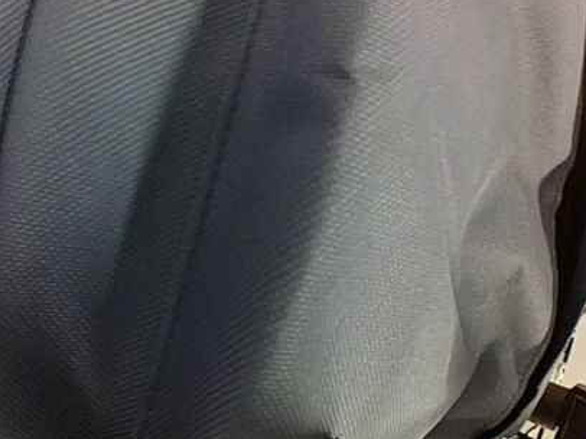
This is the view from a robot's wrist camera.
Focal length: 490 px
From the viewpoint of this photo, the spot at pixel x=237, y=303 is 7.6 centimeters away.
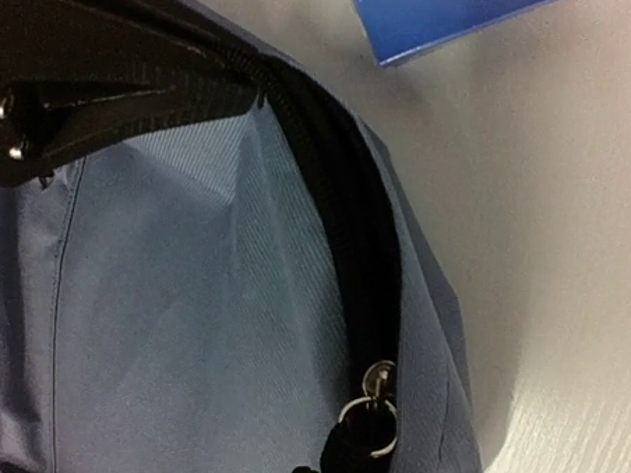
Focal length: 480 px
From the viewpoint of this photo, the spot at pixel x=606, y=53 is 12.5 centimeters away.
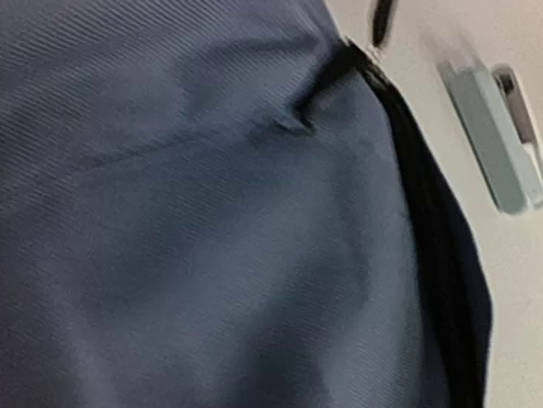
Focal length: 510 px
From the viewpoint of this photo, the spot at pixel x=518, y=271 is 31.6 centimeters away.
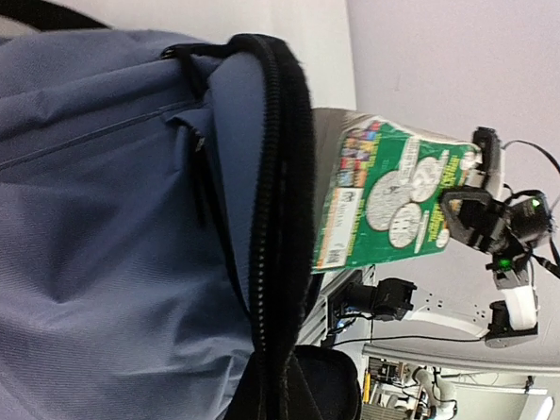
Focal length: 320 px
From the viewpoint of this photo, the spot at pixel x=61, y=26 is 18.2 centimeters away.
